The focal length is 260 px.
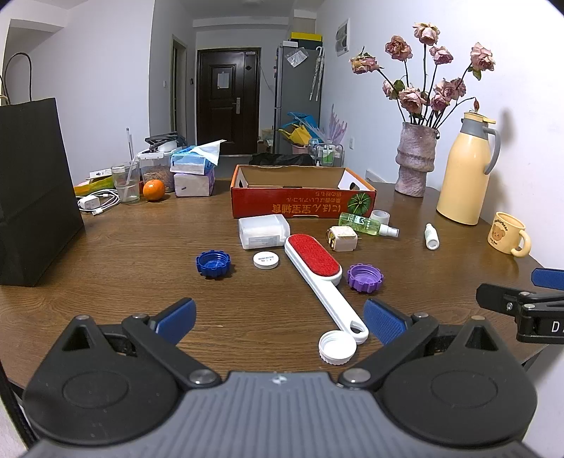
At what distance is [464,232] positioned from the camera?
568 mm

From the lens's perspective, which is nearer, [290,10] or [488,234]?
[488,234]

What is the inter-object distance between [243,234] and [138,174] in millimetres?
422

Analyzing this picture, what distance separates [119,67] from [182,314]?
3.169 meters

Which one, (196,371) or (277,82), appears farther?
(277,82)

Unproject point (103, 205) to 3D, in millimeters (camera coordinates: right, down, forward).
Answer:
(-502, -85, 619)

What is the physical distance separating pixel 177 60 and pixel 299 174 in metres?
3.954

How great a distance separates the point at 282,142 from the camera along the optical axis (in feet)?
10.259

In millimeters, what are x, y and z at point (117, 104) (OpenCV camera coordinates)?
(-1799, -1432, 2225)

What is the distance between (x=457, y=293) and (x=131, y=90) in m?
3.119

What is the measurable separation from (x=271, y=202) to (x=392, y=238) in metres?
0.266

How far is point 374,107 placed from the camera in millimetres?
1574

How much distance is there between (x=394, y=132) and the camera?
1.340m

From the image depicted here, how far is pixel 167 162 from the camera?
67.0 cm

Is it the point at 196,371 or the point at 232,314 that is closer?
the point at 196,371

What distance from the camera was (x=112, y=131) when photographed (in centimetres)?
234.9

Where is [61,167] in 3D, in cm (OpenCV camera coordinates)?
(-47.6, -14.6, 41.0)

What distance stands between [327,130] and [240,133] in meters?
2.399

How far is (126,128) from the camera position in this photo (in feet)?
7.775

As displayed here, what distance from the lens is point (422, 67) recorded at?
0.965 m

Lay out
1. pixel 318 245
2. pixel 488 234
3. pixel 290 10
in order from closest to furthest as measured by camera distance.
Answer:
pixel 318 245, pixel 488 234, pixel 290 10

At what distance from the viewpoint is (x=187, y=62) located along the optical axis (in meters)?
3.485

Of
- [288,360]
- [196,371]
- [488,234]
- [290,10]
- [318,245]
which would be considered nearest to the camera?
[196,371]
